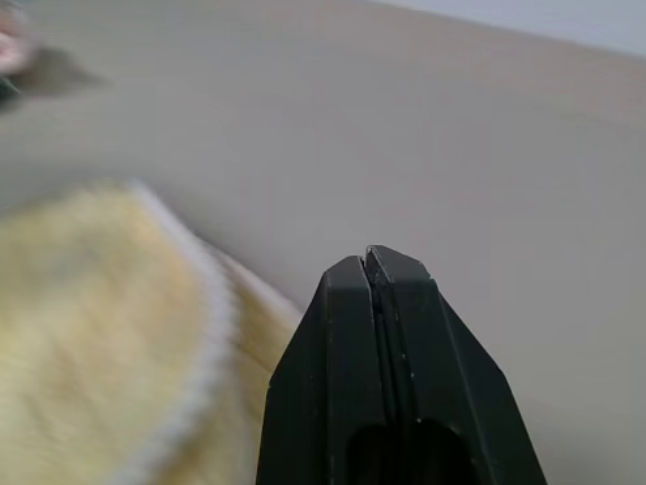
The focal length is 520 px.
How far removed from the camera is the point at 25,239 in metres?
0.233

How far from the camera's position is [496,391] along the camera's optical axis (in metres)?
0.064

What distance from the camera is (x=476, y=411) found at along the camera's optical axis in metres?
0.060

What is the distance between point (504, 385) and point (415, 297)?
16 millimetres

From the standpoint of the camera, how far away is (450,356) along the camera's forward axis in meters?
0.066

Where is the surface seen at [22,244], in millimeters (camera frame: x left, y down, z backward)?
(136, 1, -230)

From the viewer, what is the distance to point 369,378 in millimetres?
63

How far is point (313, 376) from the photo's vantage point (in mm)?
65

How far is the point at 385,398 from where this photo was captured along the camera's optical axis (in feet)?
0.204

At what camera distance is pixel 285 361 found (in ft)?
0.223

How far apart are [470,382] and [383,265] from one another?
2.6 centimetres

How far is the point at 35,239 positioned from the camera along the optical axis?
23.3 cm

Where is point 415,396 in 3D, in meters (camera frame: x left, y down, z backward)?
(-0.011, 0.018, -0.060)

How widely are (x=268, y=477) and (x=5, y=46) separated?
0.476 m

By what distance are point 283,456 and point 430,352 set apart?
0.022 m

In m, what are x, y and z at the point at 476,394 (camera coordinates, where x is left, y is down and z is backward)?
(-0.019, 0.018, -0.062)
